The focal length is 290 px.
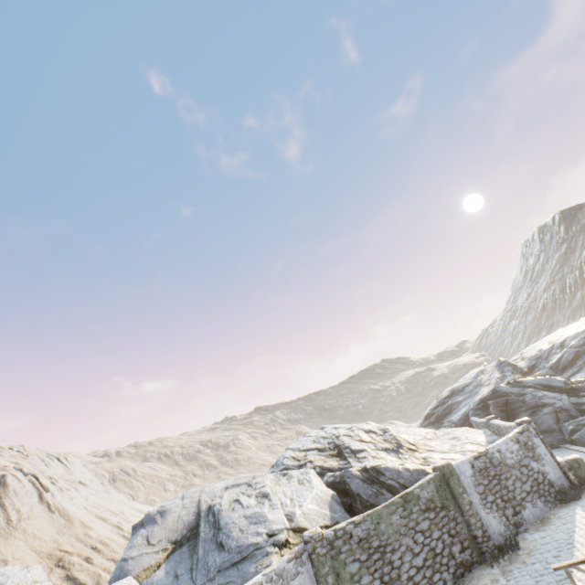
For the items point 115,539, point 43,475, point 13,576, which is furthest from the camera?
point 43,475

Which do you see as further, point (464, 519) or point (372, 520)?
point (464, 519)

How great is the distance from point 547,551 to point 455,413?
841 inches

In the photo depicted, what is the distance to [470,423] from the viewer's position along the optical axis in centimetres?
2627

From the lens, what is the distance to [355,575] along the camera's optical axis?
32.2ft

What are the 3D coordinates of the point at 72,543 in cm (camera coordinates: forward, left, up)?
(2406, 1808, -2064)

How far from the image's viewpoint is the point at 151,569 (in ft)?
37.2

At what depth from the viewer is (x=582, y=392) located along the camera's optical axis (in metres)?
21.6

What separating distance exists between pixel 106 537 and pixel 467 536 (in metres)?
29.8

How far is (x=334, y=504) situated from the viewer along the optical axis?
1380 centimetres

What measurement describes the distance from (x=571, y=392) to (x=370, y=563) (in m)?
21.8

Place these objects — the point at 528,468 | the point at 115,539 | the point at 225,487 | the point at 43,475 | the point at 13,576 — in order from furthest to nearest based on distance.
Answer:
the point at 43,475 > the point at 115,539 > the point at 225,487 > the point at 528,468 > the point at 13,576

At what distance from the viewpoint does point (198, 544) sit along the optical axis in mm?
11609

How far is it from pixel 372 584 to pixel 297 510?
350 cm

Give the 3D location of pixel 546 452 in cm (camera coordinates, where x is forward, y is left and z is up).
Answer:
(1409, -1222, -769)

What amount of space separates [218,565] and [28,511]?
1082 inches

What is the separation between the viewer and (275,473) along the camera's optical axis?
16281mm

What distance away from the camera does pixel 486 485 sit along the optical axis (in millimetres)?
12523

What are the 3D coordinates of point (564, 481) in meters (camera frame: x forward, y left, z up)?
(13.52, -12.57, -8.72)

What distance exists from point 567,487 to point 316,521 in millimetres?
11629

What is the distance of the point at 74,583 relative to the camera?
2028 centimetres

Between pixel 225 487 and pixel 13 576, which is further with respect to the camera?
pixel 225 487

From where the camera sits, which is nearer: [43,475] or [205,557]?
[205,557]
